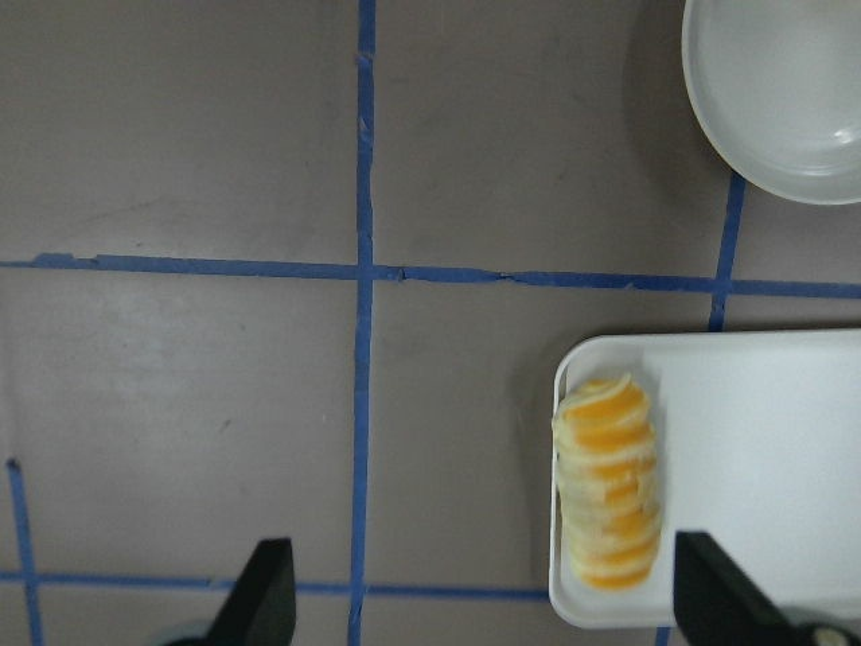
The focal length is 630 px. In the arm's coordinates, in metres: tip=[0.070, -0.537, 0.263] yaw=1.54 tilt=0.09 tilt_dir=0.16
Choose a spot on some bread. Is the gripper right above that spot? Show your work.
Bread: at (602, 429)
Going straight down, the gripper lands at: (446, 335)
Error right in the image ≈ 0.094 m
Error up in the image ≈ -0.054 m
Image right, in the arm's axes = (cos(yaw), sin(yaw)) = (cos(1.54), sin(1.54)) = (0.031, 1.000)
Image up, in the arm's axes = (-sin(yaw), cos(yaw)) = (-1.000, 0.031)
Move = error right × image right + error up × image up = 0.094 × (0.031, 1.000) + (-0.054) × (-1.000, 0.031) = (0.057, 0.092) m
Target = tip + move = (0.070, -0.537) + (0.057, 0.092) = (0.127, -0.445) m
Length of the move = √(0.057² + 0.092²) = 0.108 m
Lined up (within 0.02 m)? 0.108 ≥ 0.02, so no
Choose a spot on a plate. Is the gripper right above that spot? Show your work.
Plate: at (758, 409)
Going straight down, the gripper lands at: (446, 335)
Error right in the image ≈ 0.214 m
Error up in the image ≈ -0.059 m
Image right, in the arm's axes = (cos(yaw), sin(yaw)) = (cos(1.54), sin(1.54)) = (0.031, 1.000)
Image up, in the arm's axes = (-sin(yaw), cos(yaw)) = (-1.000, 0.031)
Move = error right × image right + error up × image up = 0.214 × (0.031, 1.000) + (-0.059) × (-1.000, 0.031) = (0.066, 0.212) m
Target = tip + move = (0.070, -0.537) + (0.066, 0.212) = (0.136, -0.325) m
Length of the move = √(0.066² + 0.212²) = 0.222 m
Lined up (within 0.02 m)? 0.222 ≥ 0.02, so no
